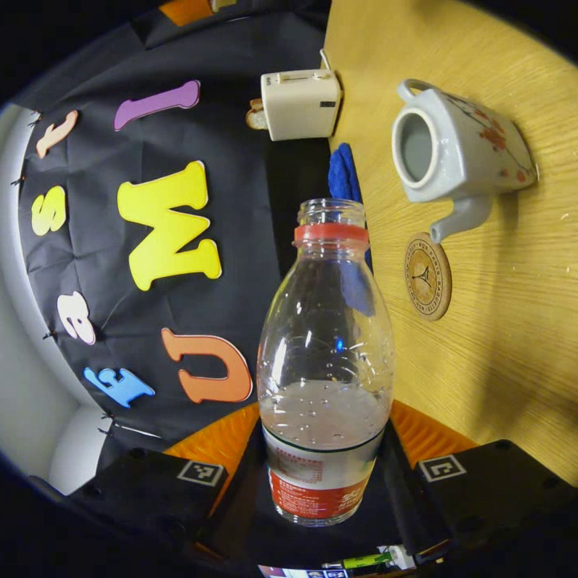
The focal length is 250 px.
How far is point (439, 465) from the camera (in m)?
0.060
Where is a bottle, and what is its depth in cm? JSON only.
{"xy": [327, 335], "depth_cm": 8.9}
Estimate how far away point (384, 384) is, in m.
0.095
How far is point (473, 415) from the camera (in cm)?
20.9
